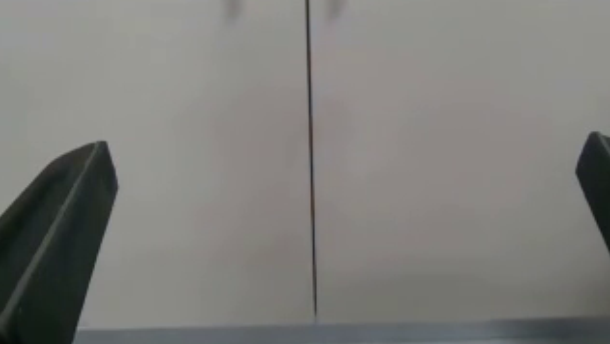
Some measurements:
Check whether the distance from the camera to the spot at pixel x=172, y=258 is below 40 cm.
no
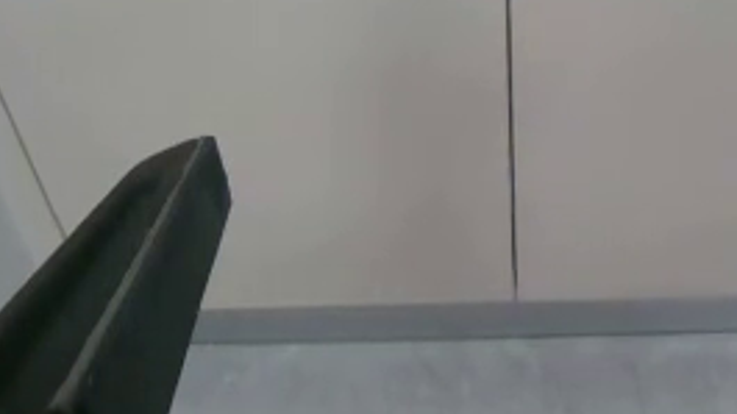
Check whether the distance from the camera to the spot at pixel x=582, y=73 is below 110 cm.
yes
